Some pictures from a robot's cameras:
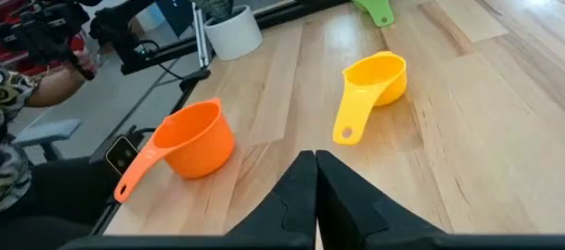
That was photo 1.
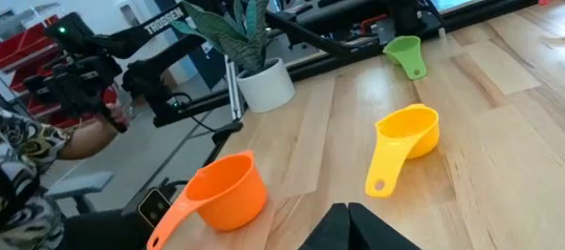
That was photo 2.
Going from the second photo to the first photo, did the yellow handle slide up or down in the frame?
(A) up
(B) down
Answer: (A)
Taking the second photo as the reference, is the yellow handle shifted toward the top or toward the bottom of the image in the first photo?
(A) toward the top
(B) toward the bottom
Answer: (A)
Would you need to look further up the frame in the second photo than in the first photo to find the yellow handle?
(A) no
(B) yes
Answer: (A)
